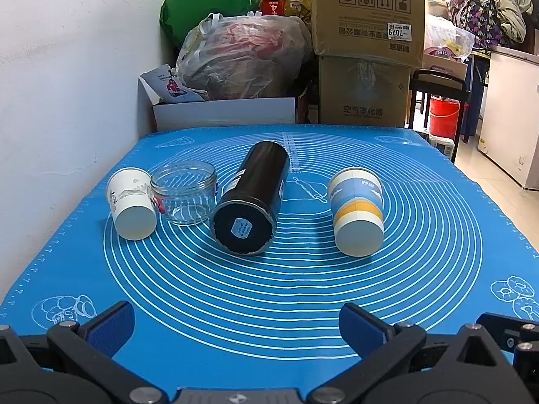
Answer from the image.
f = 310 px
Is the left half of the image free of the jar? no
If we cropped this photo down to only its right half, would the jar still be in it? no
